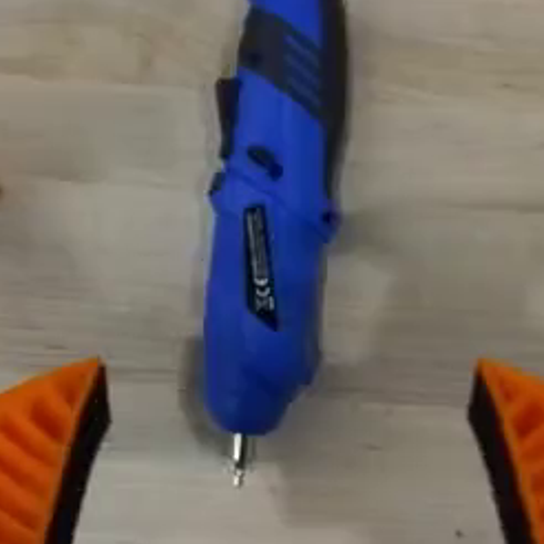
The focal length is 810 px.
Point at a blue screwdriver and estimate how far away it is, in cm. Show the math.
Pixel: (284, 96)
Edges: (215, 214), (336, 222)
Span in pixels = √((336 - 215)² + (222 - 214)²) = 121 px
True span ≈ 5.2 cm
Depth = focal length · true span / span in pixels = 810 · 5.2 / 121 = 34.8 cm
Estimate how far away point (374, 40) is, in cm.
36.7
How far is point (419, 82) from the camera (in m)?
0.37
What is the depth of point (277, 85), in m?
0.33
